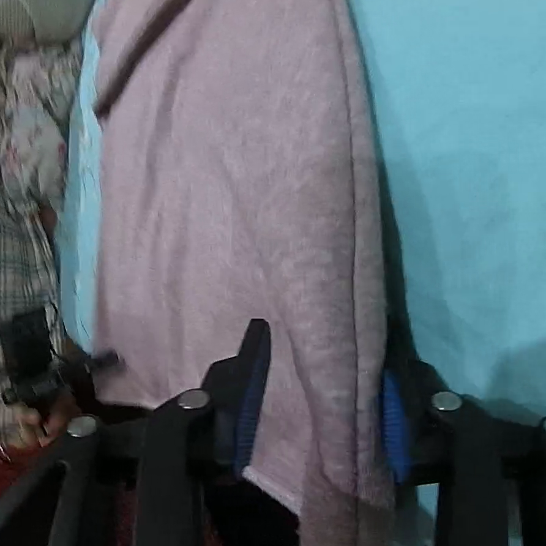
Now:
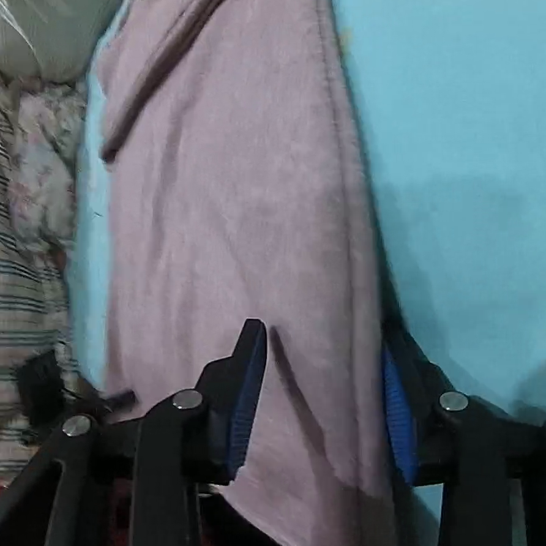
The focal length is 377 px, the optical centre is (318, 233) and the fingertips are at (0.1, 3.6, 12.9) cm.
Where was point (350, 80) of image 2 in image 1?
[356, 17]
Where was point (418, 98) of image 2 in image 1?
[424, 31]
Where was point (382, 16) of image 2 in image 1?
out of view
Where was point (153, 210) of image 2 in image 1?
[146, 161]
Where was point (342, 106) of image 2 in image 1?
[348, 39]
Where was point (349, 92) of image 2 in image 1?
[355, 28]
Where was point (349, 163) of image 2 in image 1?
[355, 95]
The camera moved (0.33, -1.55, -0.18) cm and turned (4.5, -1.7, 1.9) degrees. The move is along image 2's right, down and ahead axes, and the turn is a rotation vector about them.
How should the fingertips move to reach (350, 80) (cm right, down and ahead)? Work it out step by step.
In image 1: (356, 17)
Lens distortion: too large to triangulate
Estimated depth: about 14.0 cm
Right of the camera: about 1.2 cm
Down from the camera: about -6.0 cm
From the fingertips = (right, down, depth) - fingertips = (1.2, -6.0, 14.0) - (0.1, 3.6, 12.9) = (1.1, -9.6, 1.1) cm
Between the fingers? no
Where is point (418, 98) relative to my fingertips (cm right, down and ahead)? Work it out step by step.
In image 1: (424, 31)
Lens distortion: too large to triangulate
Estimated depth: about 11.5 cm
Right of the camera: about 3.3 cm
Down from the camera: about -4.4 cm
From the fingertips = (right, down, depth) - fingertips = (3.3, -4.4, 11.5) - (0.1, 3.6, 12.9) = (3.2, -8.0, -1.4) cm
Between the fingers? no
